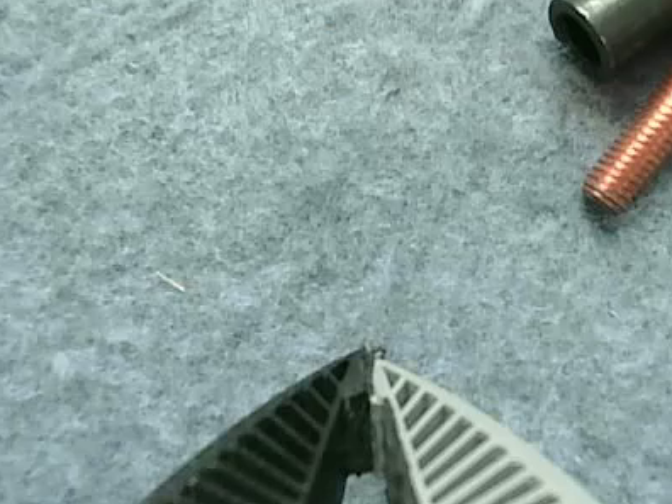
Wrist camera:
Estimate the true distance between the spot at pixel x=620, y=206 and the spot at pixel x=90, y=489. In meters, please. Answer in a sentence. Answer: The straight-line distance between the spot at pixel x=620, y=206 and the spot at pixel x=90, y=489 is 0.11 meters.
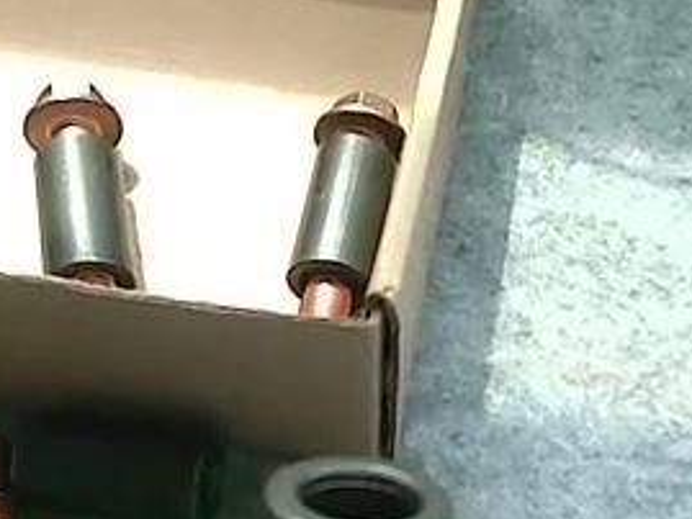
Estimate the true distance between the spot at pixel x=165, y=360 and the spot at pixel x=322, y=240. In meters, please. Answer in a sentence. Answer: The straight-line distance between the spot at pixel x=165, y=360 and the spot at pixel x=322, y=240 is 0.05 meters.
